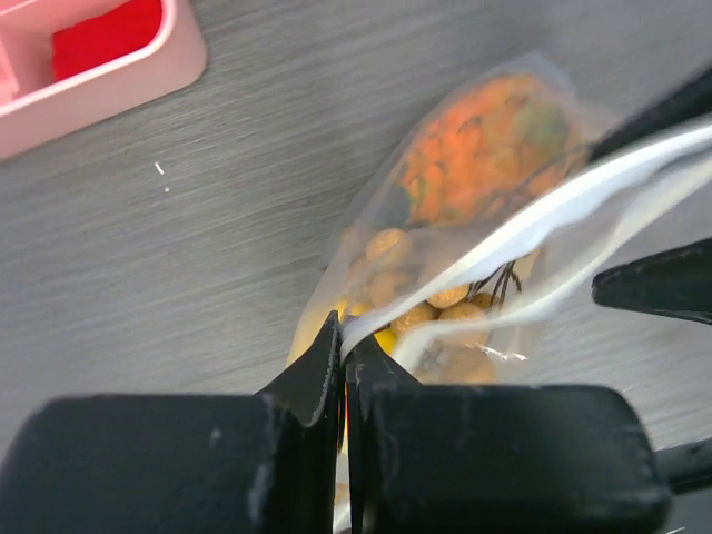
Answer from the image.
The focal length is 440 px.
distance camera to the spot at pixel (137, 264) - 35.3 cm
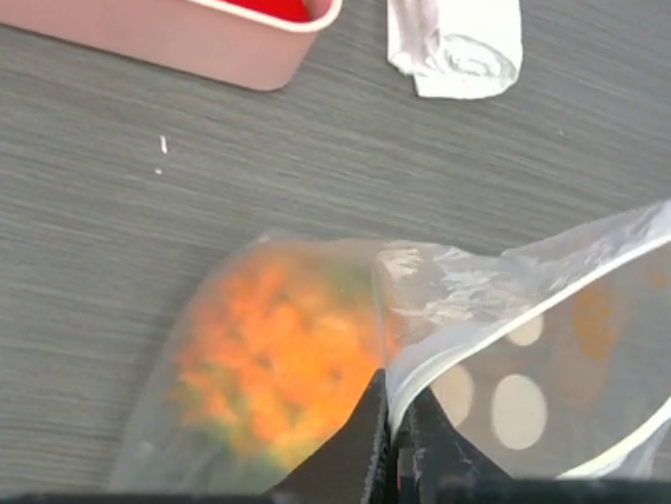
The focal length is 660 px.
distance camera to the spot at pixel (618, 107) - 53.0 cm
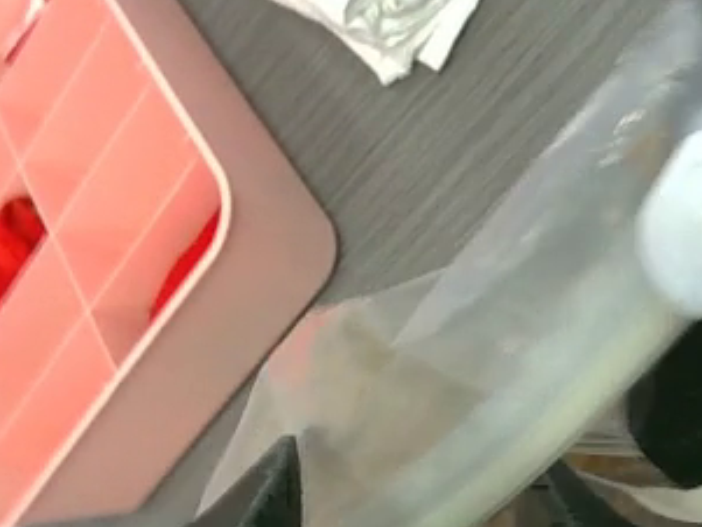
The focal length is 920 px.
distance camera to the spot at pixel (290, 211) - 43.2 cm
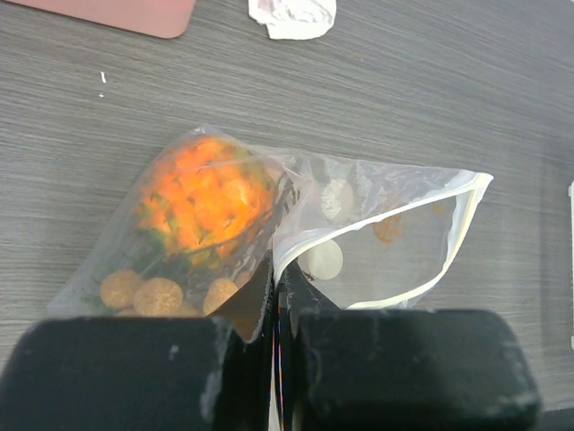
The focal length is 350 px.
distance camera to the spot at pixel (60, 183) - 29.2 cm
